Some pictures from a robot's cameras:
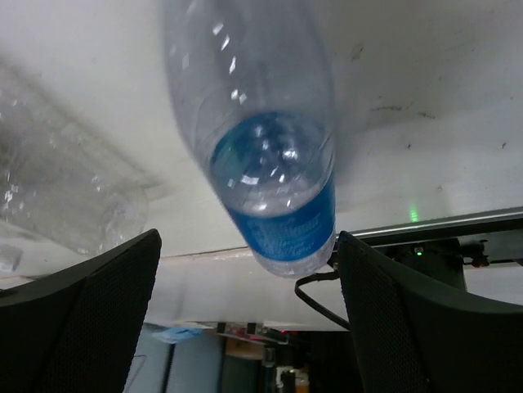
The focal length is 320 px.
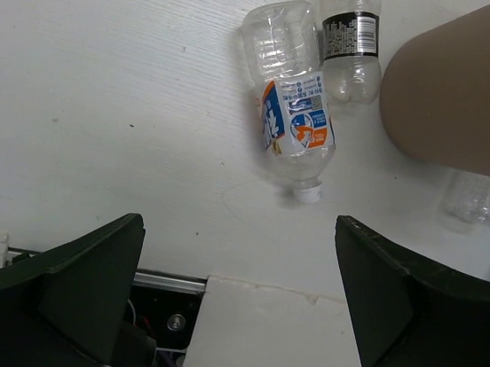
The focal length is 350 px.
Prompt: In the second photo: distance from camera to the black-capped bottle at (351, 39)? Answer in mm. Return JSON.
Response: {"answer_mm": 334}

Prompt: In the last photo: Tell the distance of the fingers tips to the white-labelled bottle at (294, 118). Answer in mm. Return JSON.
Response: {"answer_mm": 198}

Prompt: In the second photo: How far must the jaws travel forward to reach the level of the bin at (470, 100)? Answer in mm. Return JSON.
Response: {"answer_mm": 150}

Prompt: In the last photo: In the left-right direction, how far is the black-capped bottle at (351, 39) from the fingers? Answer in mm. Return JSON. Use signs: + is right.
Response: {"right_mm": 102}

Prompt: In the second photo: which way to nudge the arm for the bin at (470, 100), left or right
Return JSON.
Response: {"answer": "right"}

